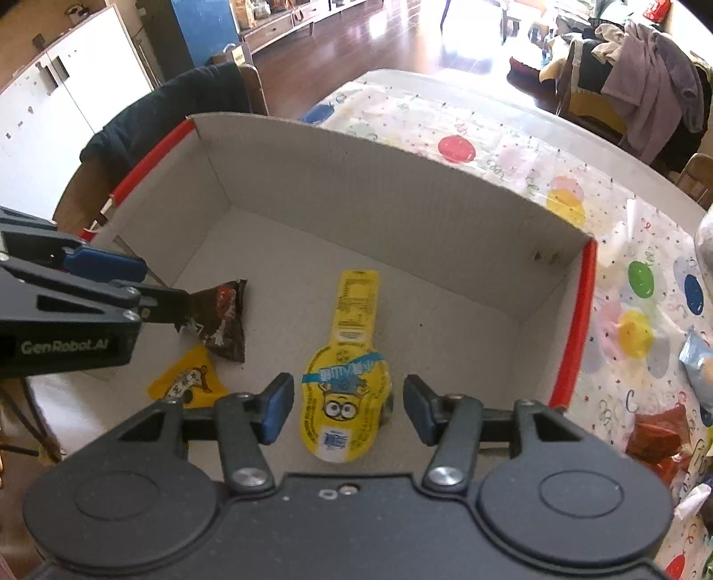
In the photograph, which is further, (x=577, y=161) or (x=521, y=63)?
(x=521, y=63)

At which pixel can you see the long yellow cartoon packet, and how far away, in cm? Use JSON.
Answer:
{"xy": [352, 339], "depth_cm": 17.3}

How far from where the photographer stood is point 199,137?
0.706 feet

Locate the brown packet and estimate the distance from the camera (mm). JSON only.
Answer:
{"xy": [223, 321], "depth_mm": 218}

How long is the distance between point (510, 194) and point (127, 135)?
1.653 ft

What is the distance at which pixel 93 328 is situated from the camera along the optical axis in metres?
0.078

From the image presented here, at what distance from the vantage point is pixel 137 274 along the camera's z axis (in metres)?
0.161

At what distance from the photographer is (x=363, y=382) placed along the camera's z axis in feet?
0.490

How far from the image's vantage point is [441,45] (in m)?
2.013

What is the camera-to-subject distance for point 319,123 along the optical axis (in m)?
0.341

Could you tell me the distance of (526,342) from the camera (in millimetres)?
184

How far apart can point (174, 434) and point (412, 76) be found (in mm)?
496

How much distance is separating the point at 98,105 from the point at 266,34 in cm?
131.6

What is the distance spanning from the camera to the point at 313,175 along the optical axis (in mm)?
207

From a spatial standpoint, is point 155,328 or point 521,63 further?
point 521,63

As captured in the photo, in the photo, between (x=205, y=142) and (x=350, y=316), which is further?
(x=205, y=142)

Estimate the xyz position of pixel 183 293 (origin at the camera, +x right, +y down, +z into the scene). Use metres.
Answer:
(-0.086, -0.006, 0.156)

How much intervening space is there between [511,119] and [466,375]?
0.327 m

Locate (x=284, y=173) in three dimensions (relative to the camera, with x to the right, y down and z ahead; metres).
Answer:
(-0.046, -0.092, 0.219)
